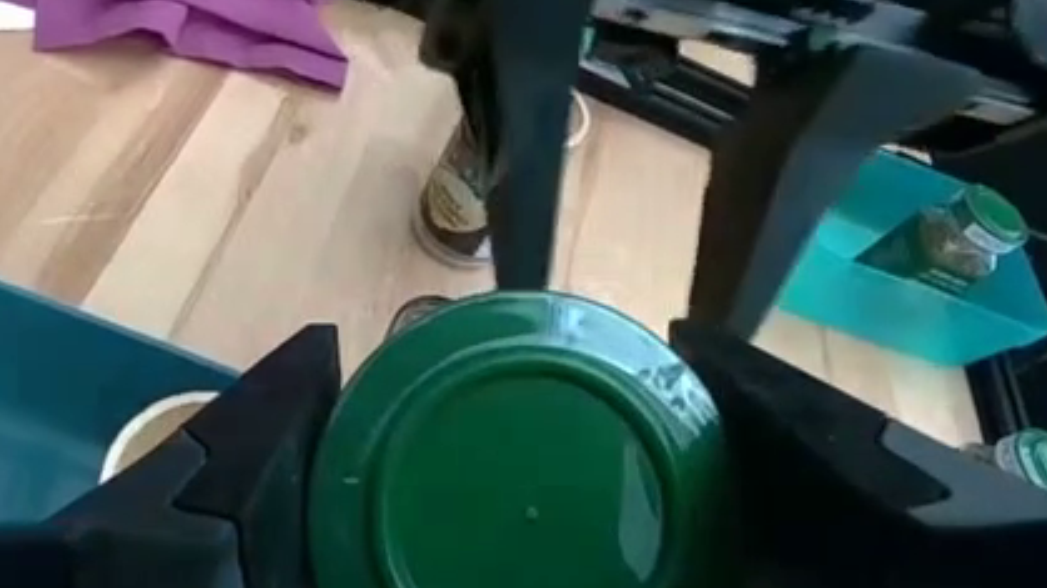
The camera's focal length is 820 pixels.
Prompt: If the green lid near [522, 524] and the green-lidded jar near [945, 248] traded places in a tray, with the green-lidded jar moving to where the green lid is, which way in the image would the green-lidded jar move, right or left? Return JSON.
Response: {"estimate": "left"}

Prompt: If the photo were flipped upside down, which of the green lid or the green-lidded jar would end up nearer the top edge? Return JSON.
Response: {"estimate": "the green lid"}

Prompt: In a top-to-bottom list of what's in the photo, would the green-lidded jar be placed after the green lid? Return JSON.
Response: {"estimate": "no"}

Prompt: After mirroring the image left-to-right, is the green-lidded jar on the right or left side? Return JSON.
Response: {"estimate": "left"}

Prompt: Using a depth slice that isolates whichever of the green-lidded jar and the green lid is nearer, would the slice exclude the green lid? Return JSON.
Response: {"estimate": "no"}

